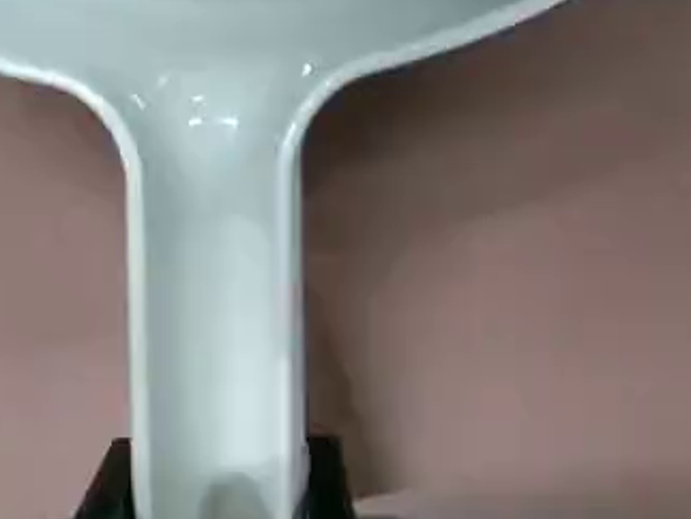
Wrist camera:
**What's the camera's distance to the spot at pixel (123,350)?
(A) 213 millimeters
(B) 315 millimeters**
(A)

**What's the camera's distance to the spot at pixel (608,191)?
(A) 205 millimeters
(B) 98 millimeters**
(A)

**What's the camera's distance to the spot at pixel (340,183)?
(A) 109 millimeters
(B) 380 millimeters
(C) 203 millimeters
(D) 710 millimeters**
(C)

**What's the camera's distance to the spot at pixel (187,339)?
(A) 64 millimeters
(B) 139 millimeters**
(B)

